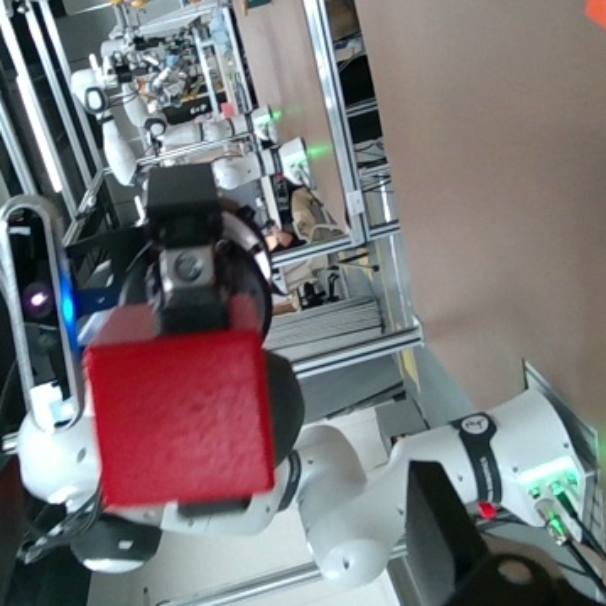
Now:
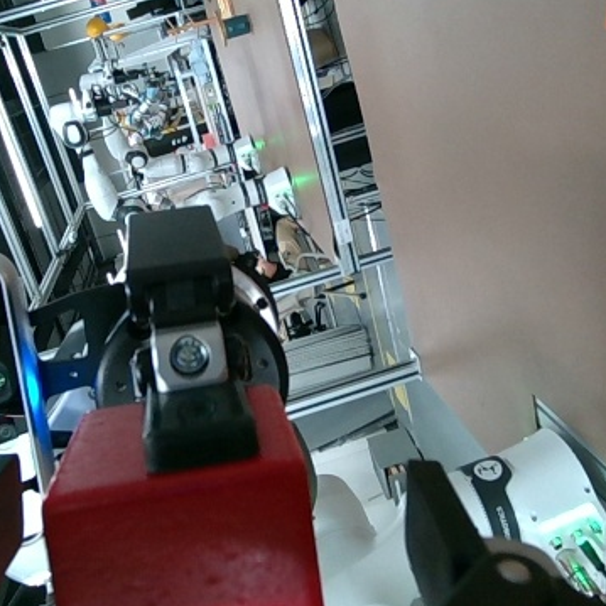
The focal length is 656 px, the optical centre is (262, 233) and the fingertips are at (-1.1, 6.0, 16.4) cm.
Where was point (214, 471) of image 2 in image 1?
[203, 337]
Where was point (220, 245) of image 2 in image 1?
[215, 192]
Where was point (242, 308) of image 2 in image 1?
[234, 245]
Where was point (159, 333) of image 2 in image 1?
[167, 250]
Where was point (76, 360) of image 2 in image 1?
[102, 289]
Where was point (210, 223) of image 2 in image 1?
[208, 175]
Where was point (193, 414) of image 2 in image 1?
[188, 302]
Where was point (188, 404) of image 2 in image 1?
[185, 297]
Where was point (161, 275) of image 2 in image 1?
[170, 211]
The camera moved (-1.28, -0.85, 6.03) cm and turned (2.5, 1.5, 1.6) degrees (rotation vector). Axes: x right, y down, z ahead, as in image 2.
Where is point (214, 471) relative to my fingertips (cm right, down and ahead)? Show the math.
Match in image 1: (203, 337)
Lens distortion: small
Corrected for the turn = (203, 337) rotated by (-2.5, -1.5, -1.6) degrees = (188, 369)
Disparity in y = 369 − 471 = -102 px
Pixels from centre = 369 − 233 = 136 px
Depth = (focal length × move down − pixels from centre × move ahead) / disparity = (656 × (-0.85) − 136 × 6.03) / (-102) = (-557.6 − 820.08) / (-102) = -1377.68 / (-102) = 13.5 cm
Right of the camera = (x − centre x) × depth / focal length = (214 − 262) × 13.5 / 656 = -1.0 cm
Down from the camera = (y − centre y) × depth / focal length = (471 − 233) × 13.5 / 656 = 4.9 cm
Offset = (right, down, depth) − fingertips = (-1.0, 4.9, 13.5) − (-1.1, 6.0, 16.4) = (0.1, -1.1, -2.9) cm
Is that point where the fingertips would close? maybe
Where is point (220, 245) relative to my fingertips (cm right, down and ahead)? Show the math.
Match in image 1: (215, 192)
Lens distortion: small
Corrected for the turn = (215, 192) rotated by (-2.5, -1.5, -1.6) degrees = (197, 222)
Disparity in x = 197 − 220 = -23 px
Pixels from centre = 197 − 262 = -65 px
Depth = (focal length × move right − pixels from centre × move ahead) / disparity = (656 × (-1.28) − (-65) × 6.03) / (-23) = (-839.68 − (-391.95)) / (-23) = -447.73 / (-23) = 19.5 cm
Right of the camera = (x − centre x) × depth / focal length = (220 − 262) × 19.5 / 656 = -1.2 cm
Down from the camera = (y − centre y) × depth / focal length = (245 − 233) × 19.5 / 656 = 0.4 cm
Offset = (right, down, depth) − fingertips = (-1.2, 0.4, 19.5) − (-1.1, 6.0, 16.4) = (-0.1, -5.6, 3.1) cm
Is that point where the fingertips would close? no
